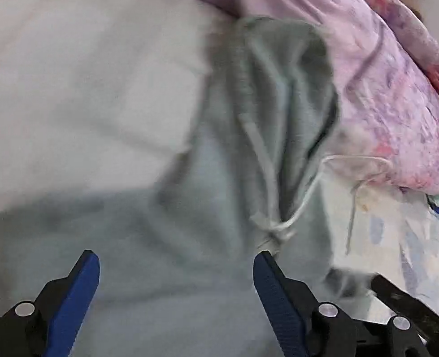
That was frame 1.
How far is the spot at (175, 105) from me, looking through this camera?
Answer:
about 25.2 centimeters
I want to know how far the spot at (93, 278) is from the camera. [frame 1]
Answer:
about 9.6 centimeters
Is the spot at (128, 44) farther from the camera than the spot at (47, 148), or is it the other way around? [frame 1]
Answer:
the spot at (128, 44)
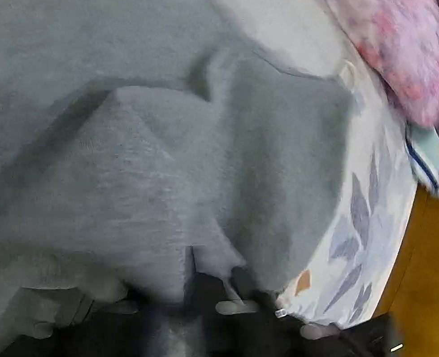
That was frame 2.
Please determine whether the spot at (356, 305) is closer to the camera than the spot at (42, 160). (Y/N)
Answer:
N
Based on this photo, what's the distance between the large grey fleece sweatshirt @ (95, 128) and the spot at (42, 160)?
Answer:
about 3.5 centimeters
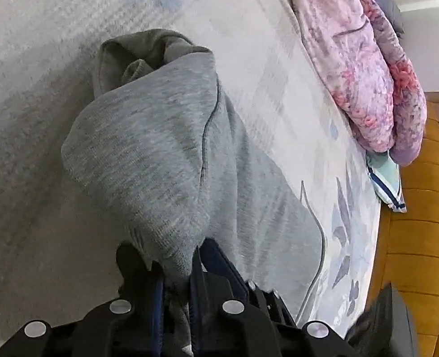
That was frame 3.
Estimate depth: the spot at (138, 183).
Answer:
about 9.8 centimeters
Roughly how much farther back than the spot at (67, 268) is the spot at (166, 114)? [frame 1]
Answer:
about 8.5 centimeters
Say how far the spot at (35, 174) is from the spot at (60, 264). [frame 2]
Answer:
about 5.6 centimeters
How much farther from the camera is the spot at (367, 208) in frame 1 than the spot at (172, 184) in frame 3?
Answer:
30.1 centimeters
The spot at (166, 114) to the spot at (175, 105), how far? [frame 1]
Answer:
about 1.5 centimeters
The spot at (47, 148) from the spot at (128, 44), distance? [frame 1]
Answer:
about 14.0 centimeters
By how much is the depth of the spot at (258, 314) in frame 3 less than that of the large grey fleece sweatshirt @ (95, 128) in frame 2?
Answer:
5.4 centimeters
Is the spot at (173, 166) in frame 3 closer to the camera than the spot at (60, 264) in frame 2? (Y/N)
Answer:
Y
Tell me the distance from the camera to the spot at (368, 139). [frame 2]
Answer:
about 45.6 centimeters
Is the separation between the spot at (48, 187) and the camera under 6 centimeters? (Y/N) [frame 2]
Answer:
N
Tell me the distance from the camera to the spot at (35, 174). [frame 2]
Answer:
about 12.0 centimeters
